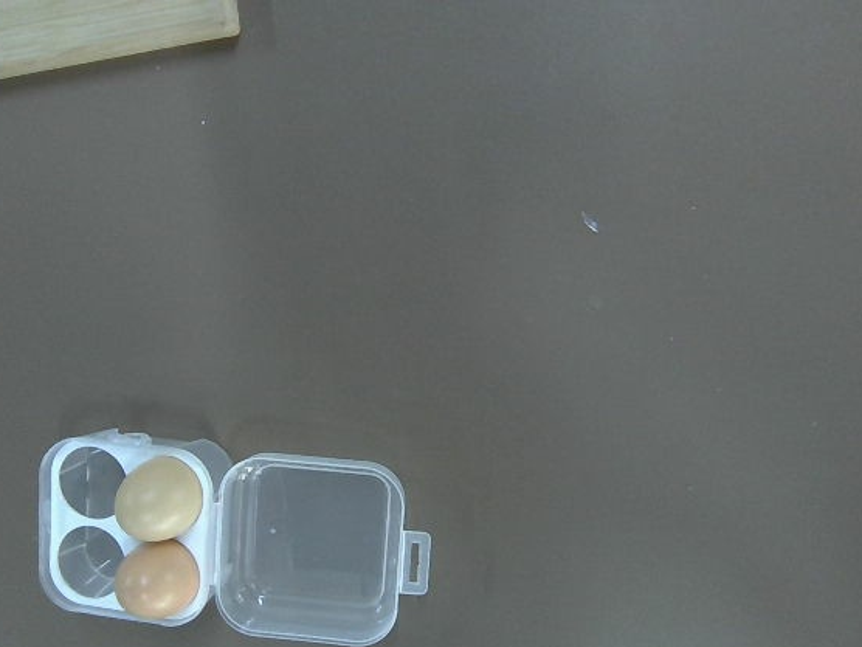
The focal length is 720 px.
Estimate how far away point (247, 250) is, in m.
0.405
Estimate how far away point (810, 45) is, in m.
0.350
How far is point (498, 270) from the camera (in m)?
0.386
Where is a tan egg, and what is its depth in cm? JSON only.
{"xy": [162, 497], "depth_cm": 37.6}
